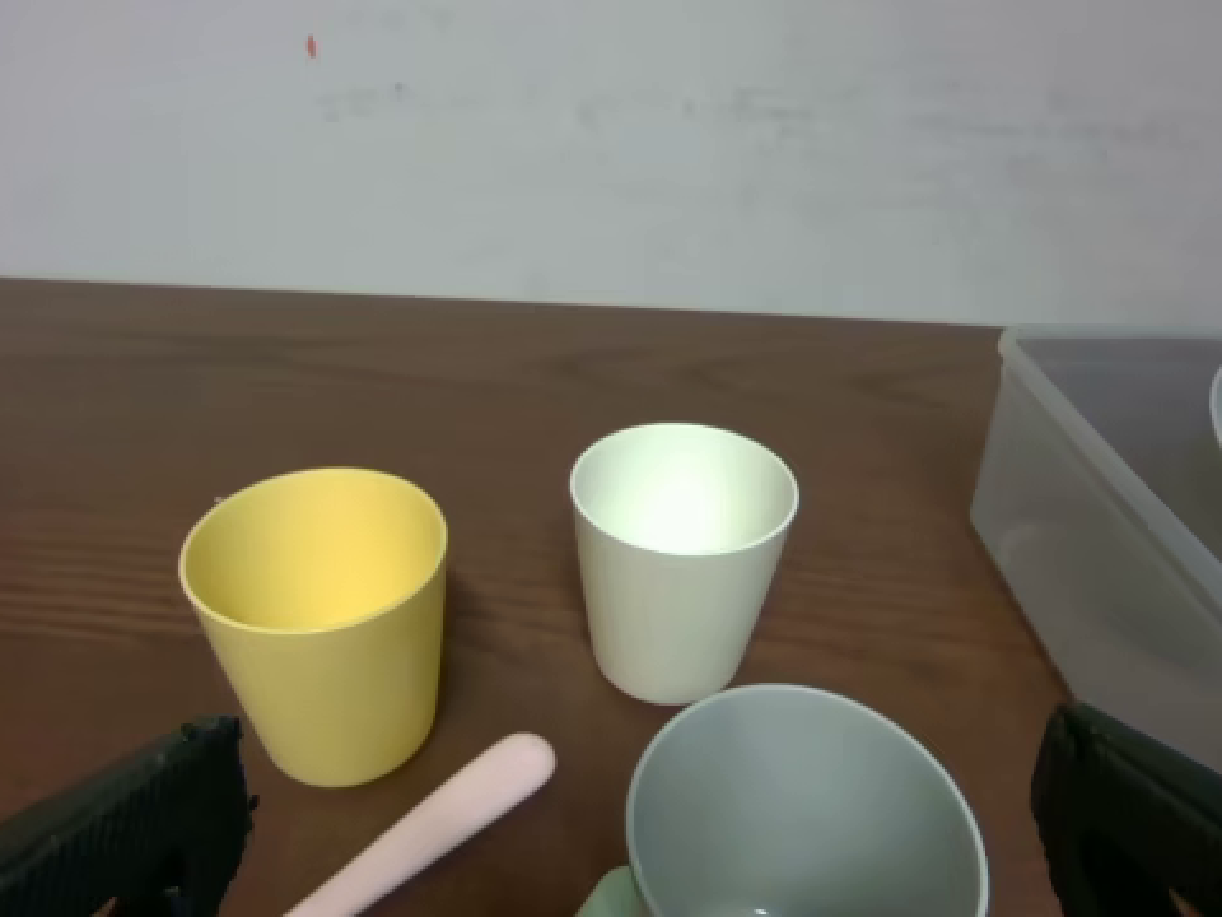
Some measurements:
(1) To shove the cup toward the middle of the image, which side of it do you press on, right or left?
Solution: left
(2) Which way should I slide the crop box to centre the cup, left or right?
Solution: left
